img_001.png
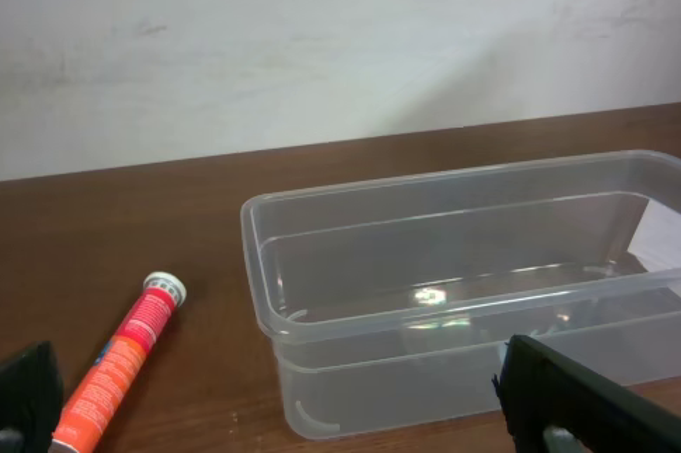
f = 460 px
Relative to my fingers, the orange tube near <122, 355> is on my left.
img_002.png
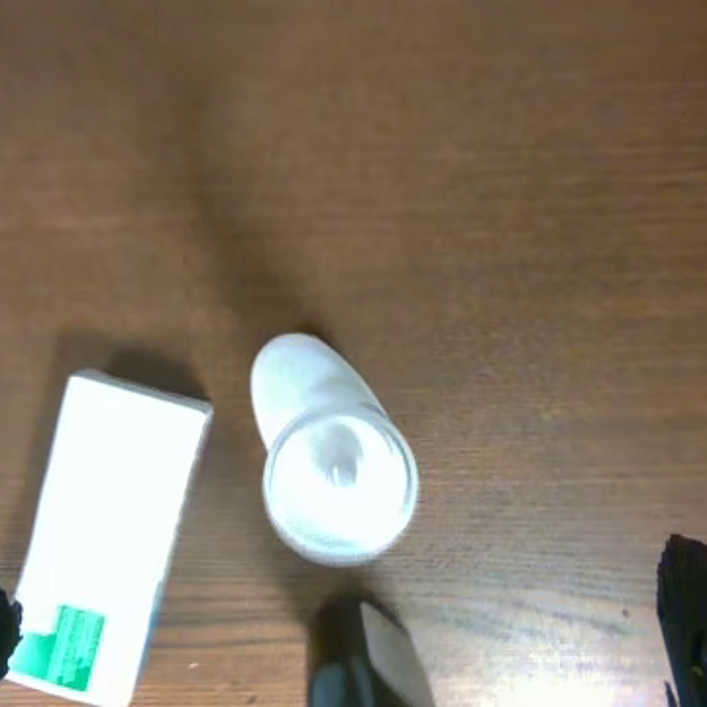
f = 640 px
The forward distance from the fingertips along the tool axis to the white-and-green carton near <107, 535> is 11.7 cm.
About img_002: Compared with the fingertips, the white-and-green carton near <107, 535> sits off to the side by 7.4 cm left.
